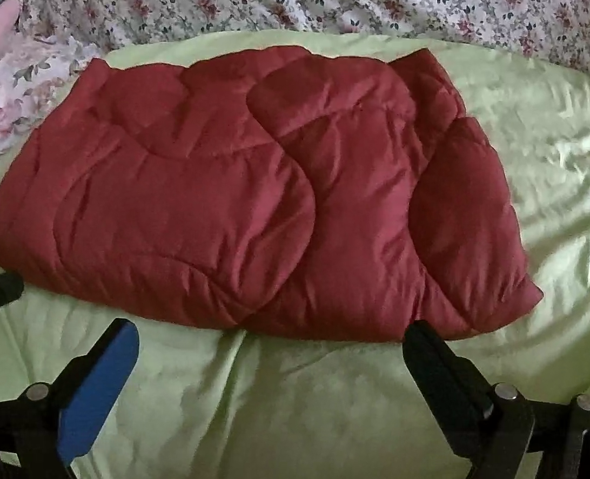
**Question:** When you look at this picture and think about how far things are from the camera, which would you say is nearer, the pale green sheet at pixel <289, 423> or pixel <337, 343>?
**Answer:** The pale green sheet at pixel <289, 423>, by the look of it.

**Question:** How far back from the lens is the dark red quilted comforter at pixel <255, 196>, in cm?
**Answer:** Depth: 20.3 centimetres.

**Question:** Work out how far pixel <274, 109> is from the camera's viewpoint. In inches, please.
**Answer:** Roughly 9.8 inches.

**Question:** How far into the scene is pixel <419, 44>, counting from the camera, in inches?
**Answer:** About 19.6 inches.

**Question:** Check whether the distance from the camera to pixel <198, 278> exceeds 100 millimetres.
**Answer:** Yes.

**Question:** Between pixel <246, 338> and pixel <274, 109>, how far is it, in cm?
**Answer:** 17.9 centimetres or so.

